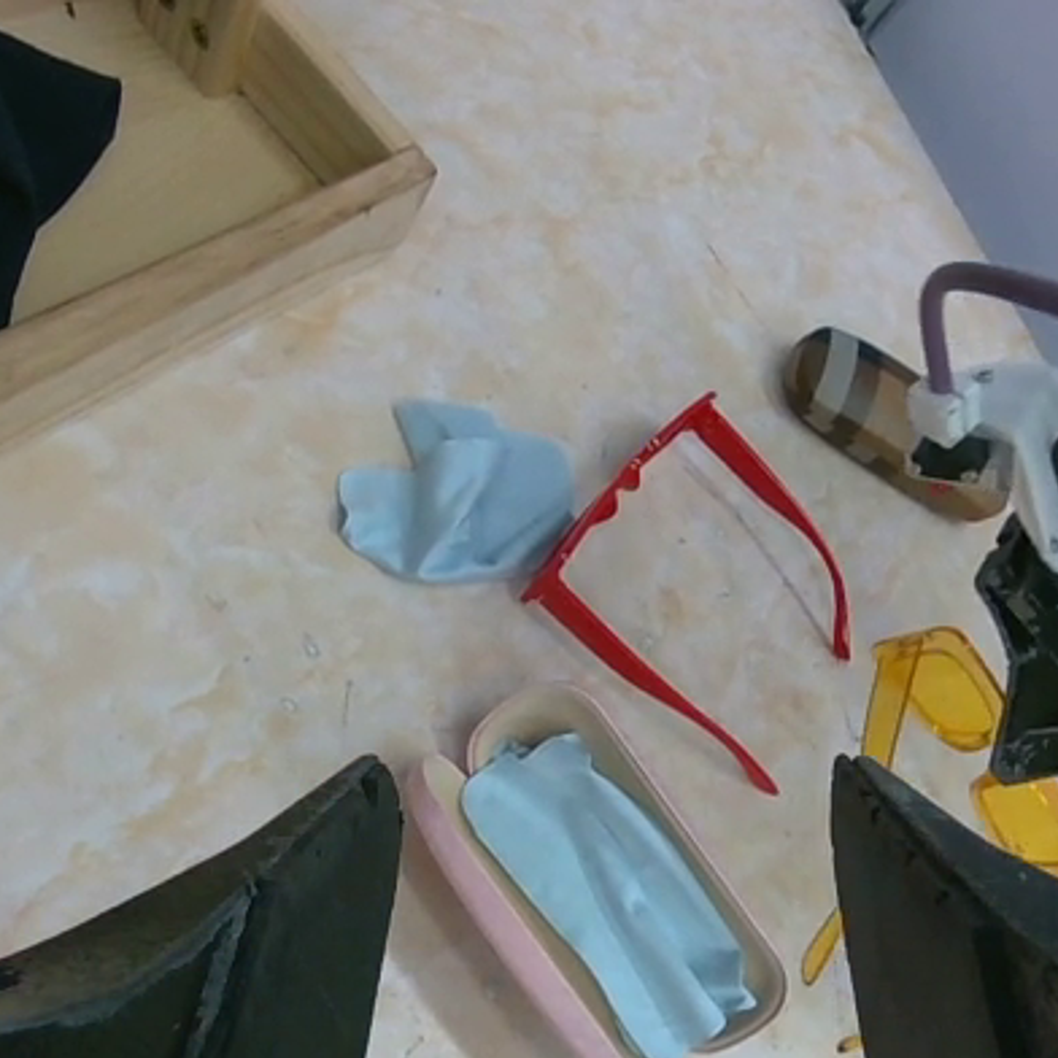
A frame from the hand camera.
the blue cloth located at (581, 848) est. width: 5.5 centimeters
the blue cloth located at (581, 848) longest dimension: 13.6 centimeters
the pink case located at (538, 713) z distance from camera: 41.8 centimeters
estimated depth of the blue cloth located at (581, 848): 41.3 centimeters
